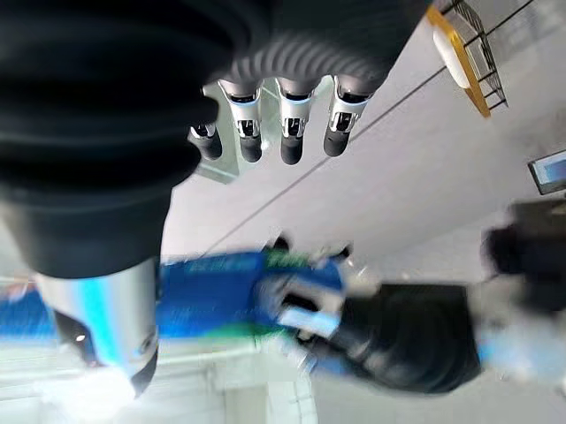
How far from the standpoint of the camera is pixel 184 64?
0.060 meters

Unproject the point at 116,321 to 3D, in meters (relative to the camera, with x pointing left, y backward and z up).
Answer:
(0.050, -0.091, -0.031)

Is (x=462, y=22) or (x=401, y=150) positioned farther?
(x=401, y=150)

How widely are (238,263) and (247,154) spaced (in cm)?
10.5

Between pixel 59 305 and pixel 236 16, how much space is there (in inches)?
3.47

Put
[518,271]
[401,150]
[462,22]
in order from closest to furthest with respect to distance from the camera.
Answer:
[518,271] < [462,22] < [401,150]

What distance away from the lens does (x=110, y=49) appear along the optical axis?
47mm

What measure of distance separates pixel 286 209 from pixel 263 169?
0.265 metres

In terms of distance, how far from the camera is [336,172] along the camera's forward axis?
2.889ft

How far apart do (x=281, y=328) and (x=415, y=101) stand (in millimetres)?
701

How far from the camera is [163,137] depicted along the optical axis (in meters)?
0.061

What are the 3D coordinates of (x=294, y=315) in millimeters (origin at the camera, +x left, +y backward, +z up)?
(-21, -233, -75)

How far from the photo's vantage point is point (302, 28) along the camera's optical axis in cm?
8.2

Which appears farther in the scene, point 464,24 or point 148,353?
point 464,24

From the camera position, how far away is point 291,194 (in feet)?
3.057

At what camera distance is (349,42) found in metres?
0.088

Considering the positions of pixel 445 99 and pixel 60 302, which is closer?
pixel 60 302

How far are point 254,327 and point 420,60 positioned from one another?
2.207 ft

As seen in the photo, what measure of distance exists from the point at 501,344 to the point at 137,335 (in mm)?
291

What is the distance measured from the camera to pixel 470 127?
0.814 meters

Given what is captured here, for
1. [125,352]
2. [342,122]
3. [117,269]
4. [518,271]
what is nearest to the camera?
[117,269]

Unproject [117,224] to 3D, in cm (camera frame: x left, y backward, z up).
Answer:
(3.4, -6.2, 0.0)

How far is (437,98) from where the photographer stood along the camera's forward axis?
2.317ft
